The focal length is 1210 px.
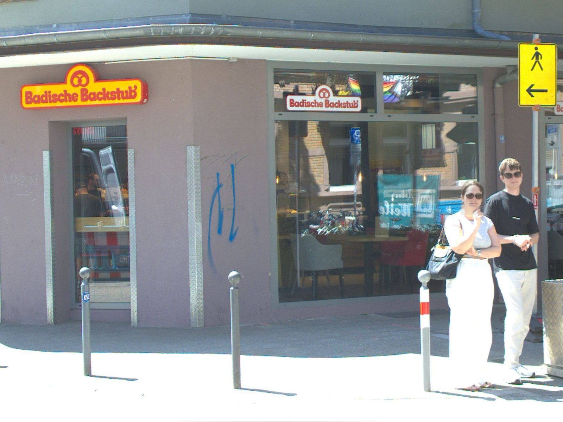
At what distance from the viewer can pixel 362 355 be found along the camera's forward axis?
1142cm

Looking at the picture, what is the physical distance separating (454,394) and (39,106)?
21.8ft

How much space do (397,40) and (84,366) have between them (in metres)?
5.84

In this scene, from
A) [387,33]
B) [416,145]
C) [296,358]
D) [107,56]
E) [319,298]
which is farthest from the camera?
[416,145]

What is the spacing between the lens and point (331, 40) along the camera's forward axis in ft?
47.0

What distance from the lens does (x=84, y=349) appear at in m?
12.3

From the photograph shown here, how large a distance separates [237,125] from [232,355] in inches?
125

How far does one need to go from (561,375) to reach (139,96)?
232 inches

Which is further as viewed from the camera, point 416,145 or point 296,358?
point 416,145

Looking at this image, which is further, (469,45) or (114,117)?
(469,45)

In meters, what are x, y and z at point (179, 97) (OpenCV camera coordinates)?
(-1.15, -1.28, 13.64)

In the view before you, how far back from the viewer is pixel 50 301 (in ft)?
46.7

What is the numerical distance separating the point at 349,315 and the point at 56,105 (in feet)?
13.9

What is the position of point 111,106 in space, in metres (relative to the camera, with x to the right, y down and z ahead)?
(-1.93, -1.18, 13.72)

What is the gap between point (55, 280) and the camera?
14151 mm

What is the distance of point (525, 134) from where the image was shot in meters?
15.5

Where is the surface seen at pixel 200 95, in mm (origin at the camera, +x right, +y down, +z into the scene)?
(-906, -1290, 13498)

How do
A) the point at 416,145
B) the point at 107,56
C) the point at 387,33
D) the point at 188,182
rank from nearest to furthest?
the point at 107,56, the point at 188,182, the point at 387,33, the point at 416,145

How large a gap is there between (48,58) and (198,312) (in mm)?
3239

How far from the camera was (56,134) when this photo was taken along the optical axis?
558 inches

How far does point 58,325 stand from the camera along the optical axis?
14098 millimetres

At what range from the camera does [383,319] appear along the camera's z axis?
1405 centimetres

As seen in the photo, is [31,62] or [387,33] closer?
[31,62]
